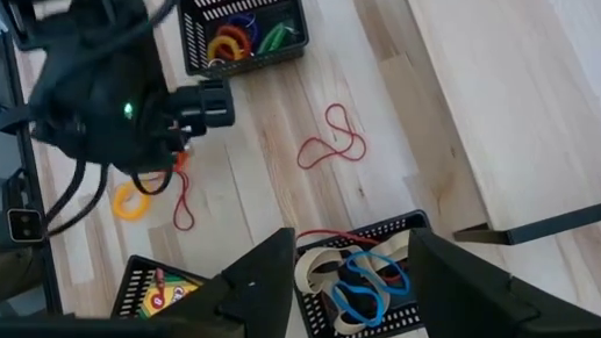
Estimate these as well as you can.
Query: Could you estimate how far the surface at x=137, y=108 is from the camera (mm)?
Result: 284
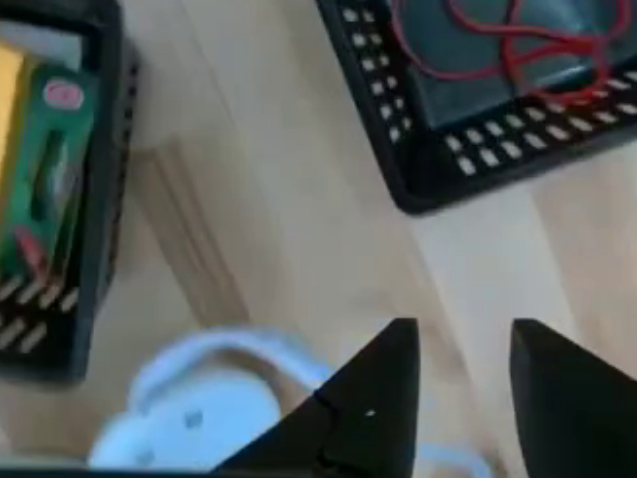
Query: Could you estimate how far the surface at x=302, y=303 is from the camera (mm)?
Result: 237
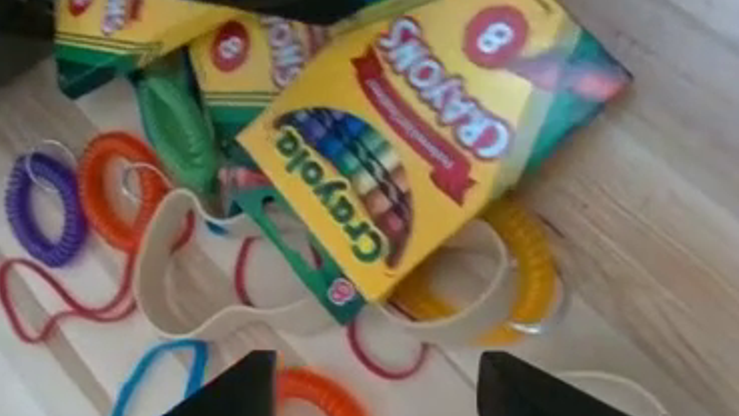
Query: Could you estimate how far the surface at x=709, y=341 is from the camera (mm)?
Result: 184
